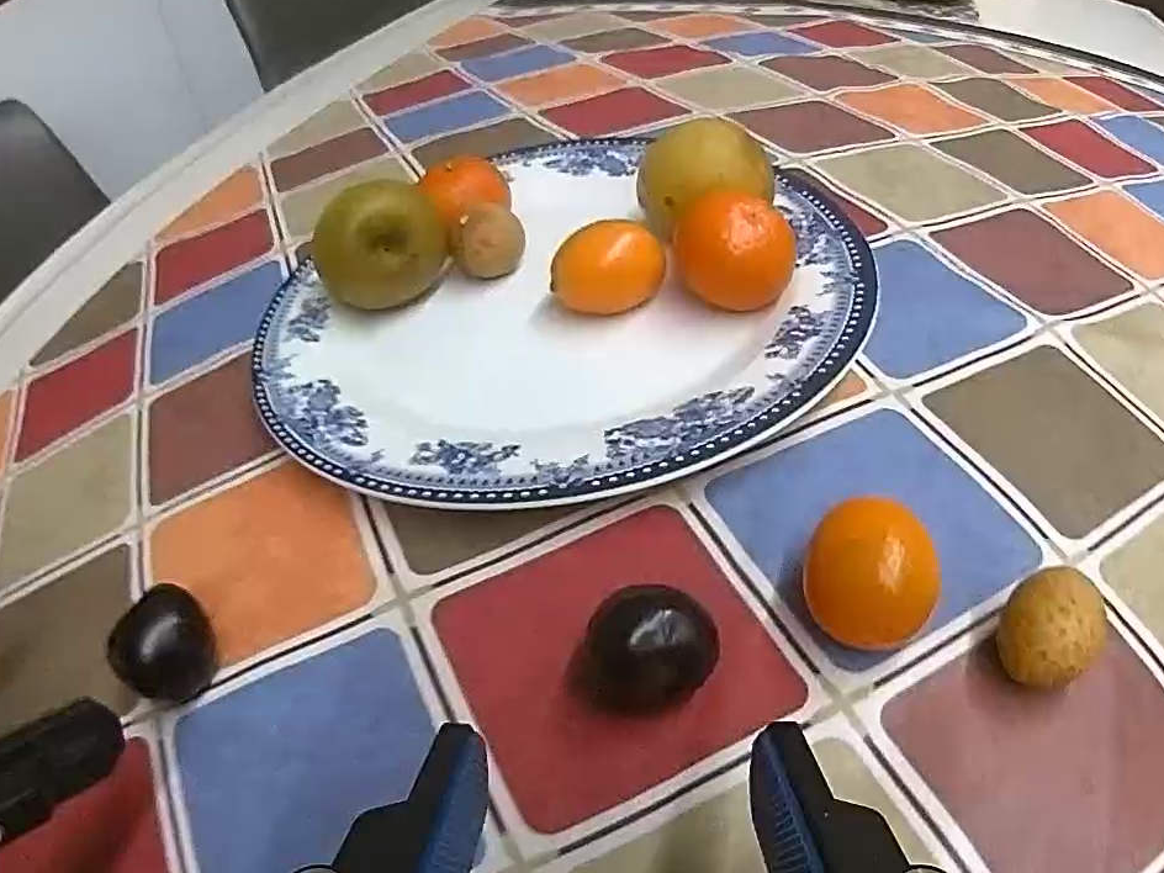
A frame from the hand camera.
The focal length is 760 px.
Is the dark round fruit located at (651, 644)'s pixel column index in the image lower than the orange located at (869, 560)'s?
yes
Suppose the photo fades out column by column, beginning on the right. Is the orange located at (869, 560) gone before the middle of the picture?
yes
